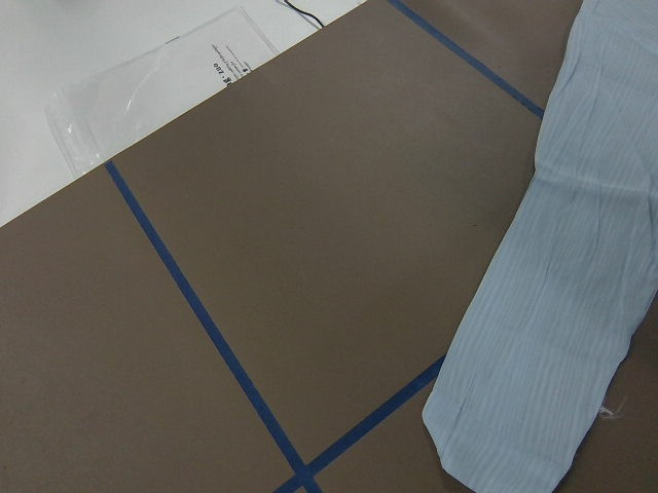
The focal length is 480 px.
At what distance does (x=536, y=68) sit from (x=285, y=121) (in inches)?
11.21

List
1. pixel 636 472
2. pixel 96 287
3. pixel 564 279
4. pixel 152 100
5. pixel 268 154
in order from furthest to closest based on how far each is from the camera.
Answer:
pixel 152 100
pixel 268 154
pixel 96 287
pixel 564 279
pixel 636 472

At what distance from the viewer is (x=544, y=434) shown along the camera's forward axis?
1.222 ft

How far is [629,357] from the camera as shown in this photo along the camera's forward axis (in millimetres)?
391

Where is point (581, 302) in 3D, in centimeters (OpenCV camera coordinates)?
(21.8, 4.6, 41.3)

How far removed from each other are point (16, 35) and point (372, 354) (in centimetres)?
84.6

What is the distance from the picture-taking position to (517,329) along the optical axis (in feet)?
1.343

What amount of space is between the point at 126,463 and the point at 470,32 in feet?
1.886

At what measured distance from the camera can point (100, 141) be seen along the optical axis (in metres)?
0.692

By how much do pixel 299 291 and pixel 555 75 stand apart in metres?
0.366

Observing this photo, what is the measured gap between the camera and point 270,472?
386 millimetres

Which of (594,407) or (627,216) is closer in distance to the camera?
(594,407)

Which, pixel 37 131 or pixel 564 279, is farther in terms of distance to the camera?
pixel 37 131

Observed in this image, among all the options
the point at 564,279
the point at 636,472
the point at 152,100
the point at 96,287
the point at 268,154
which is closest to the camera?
the point at 636,472

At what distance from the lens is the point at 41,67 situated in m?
0.779

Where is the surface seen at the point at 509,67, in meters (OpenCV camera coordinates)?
(0.201, -0.204, 0.535)

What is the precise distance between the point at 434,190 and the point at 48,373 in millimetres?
407

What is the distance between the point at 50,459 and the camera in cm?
41.0

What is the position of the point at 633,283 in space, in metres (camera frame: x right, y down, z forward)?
(0.265, 0.030, 0.415)

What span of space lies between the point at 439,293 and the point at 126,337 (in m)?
0.294

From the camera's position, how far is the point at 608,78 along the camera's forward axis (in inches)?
20.12

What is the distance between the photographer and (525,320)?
411mm

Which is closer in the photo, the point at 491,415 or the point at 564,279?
the point at 491,415
